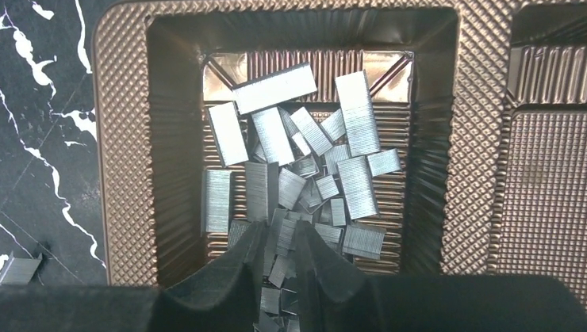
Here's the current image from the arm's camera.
(1) Please determine how far apart pixel (172, 69) and pixel (463, 80) are.
(a) 9.8cm
(b) 3.2cm
(c) 5.6cm
(d) 1.8cm
Solution: (a) 9.8cm
(2) Is pixel (127, 62) nearer than 5cm to the camera or not?
(a) No
(b) Yes
Solution: (a) No
(3) Guess how far pixel (420, 136) is from the lens.
(a) 13.3cm
(b) 7.0cm
Solution: (a) 13.3cm
(4) Depth to pixel (172, 69), please.
(a) 24.2cm
(b) 12.7cm
(c) 46.0cm
Solution: (b) 12.7cm
(5) Pixel (39, 257) and pixel (55, 260): distance in cm?
Solution: 0.8cm
